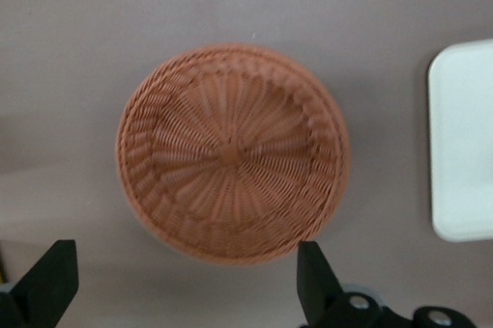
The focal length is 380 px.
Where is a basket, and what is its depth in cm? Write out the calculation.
Location: (233, 160)
Edges: (117, 153), (349, 153)
Size in pixels = 349 - 117 = 232 px
True size ~ 28.9 cm
Depth = focal length * true size / size in pixels = 380 * 28.9 / 232 = 47.3 cm
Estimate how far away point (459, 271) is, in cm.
53.5
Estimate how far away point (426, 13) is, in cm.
45.9
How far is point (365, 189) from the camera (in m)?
0.519
